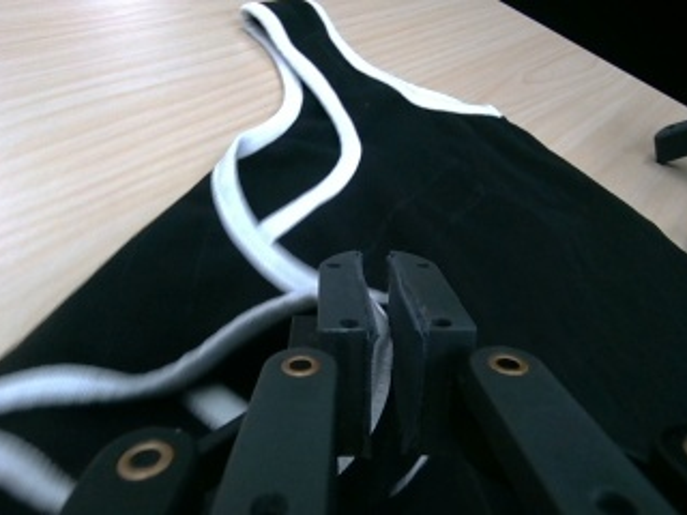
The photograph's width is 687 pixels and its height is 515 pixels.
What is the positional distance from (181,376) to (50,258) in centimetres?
7.5

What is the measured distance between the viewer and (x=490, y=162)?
0.887 feet

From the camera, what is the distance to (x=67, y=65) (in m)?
0.246

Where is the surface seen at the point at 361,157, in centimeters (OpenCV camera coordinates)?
(1.0, -5.3, 24.7)

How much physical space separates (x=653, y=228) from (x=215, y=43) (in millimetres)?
283

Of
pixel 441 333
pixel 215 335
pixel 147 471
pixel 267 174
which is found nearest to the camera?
pixel 147 471

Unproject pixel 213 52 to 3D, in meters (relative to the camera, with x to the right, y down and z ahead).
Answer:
(-0.080, -0.127, 0.287)

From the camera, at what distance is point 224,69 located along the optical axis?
0.277 metres

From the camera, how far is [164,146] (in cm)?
22.4

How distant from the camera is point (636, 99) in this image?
392 millimetres

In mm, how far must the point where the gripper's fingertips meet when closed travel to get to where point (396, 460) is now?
67

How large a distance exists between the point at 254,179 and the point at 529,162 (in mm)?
165

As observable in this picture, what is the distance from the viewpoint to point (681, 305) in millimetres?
230

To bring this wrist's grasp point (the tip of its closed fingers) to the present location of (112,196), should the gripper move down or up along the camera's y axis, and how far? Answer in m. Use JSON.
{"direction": "up", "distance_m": 0.034}

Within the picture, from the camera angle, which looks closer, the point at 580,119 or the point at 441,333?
the point at 441,333

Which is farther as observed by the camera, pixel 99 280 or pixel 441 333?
pixel 99 280

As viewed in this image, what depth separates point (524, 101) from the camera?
34.2cm

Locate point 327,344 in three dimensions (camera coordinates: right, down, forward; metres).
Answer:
(-0.003, 0.015, 0.081)

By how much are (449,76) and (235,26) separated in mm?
155

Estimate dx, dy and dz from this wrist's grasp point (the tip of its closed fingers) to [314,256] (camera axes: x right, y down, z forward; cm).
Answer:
(-2.0, -0.8, 8.3)

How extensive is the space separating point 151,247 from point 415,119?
0.177m

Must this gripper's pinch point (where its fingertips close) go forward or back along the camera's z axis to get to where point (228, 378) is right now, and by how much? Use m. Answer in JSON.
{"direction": "forward", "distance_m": 0.040}

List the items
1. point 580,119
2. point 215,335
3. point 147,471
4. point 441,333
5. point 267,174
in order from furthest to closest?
point 580,119 > point 267,174 > point 215,335 > point 441,333 > point 147,471

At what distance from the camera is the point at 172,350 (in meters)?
0.154

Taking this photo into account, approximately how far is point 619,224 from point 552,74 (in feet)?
0.608

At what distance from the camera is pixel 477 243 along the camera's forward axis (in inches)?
8.83
